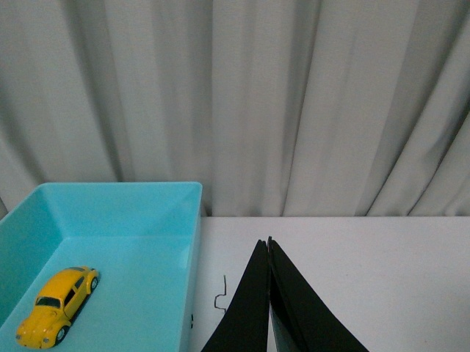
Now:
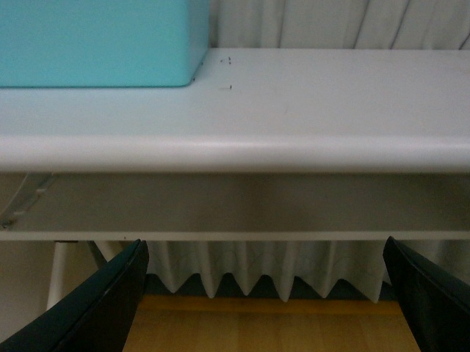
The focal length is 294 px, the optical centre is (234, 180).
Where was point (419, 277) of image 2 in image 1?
on the gripper
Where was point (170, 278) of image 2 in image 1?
hidden
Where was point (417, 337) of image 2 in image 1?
on the gripper
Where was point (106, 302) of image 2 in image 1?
on the gripper
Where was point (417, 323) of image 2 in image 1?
on the gripper
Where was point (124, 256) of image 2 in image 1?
on the gripper
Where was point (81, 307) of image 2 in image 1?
on the gripper
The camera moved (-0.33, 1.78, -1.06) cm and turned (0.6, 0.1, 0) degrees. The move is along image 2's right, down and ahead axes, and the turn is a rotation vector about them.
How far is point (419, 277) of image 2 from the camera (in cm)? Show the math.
Match in image 1: it moves with the camera, so can't triangulate
Estimated depth ≈ 8.1 cm
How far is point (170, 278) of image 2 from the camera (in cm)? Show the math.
Match in image 1: hidden, so can't triangulate
Estimated depth ≈ 84.2 cm
